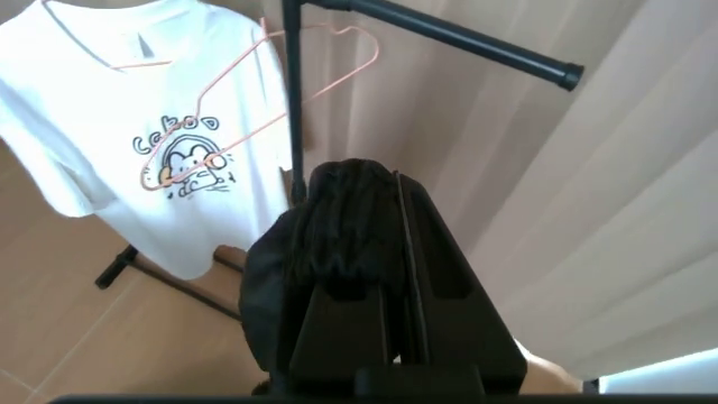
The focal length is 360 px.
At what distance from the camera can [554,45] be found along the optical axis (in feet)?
1.855

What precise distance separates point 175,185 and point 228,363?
0.733 m

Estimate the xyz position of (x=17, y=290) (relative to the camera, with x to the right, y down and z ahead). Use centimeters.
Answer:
(-123.2, 31.3, 131.5)

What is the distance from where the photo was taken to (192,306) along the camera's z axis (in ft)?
4.431

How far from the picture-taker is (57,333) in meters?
1.248

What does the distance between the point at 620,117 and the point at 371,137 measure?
1.582ft

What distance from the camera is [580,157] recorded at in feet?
2.217

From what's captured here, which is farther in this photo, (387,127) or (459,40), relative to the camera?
(387,127)

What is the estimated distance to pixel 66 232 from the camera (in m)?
1.464

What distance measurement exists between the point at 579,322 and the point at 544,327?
130mm

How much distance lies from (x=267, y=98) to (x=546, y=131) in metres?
0.538

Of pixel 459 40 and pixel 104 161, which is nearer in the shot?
pixel 459 40

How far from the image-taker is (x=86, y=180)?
72.1cm

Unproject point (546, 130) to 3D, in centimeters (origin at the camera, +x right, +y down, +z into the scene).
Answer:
(34.6, -13.3, 66.6)

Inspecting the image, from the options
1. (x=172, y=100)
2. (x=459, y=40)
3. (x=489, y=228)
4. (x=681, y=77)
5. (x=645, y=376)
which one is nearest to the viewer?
(x=459, y=40)

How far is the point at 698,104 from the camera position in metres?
0.535

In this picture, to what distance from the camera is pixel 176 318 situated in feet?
4.331

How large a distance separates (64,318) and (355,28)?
140.2cm

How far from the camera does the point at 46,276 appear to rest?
135.5cm

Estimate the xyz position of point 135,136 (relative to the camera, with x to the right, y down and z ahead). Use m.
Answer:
(-0.420, -0.127, 0.688)

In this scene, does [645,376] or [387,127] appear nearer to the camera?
[387,127]

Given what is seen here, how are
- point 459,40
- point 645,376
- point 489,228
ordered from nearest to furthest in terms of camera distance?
point 459,40 < point 489,228 < point 645,376

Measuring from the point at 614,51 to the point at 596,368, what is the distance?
1.150 metres
